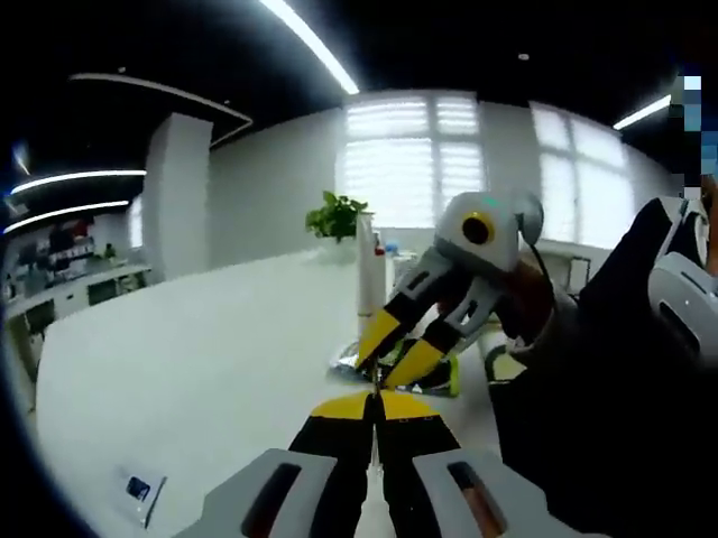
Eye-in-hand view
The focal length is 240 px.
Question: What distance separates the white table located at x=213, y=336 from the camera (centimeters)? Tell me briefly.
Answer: In camera coordinates, the white table located at x=213, y=336 has a depth of 33.6 centimeters.

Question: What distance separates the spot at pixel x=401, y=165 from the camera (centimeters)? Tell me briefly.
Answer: In camera coordinates, the spot at pixel x=401, y=165 has a depth of 238.3 centimeters.

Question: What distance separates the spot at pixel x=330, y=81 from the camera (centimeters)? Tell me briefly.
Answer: In camera coordinates, the spot at pixel x=330, y=81 has a depth of 204.7 centimeters.

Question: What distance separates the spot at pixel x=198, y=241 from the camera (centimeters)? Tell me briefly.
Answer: In camera coordinates, the spot at pixel x=198, y=241 has a depth of 229.0 centimeters.

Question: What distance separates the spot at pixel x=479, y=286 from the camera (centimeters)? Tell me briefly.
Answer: In camera coordinates, the spot at pixel x=479, y=286 has a depth of 18.4 centimeters.

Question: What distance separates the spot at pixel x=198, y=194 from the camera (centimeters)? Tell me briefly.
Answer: In camera coordinates, the spot at pixel x=198, y=194 has a depth of 217.5 centimeters.

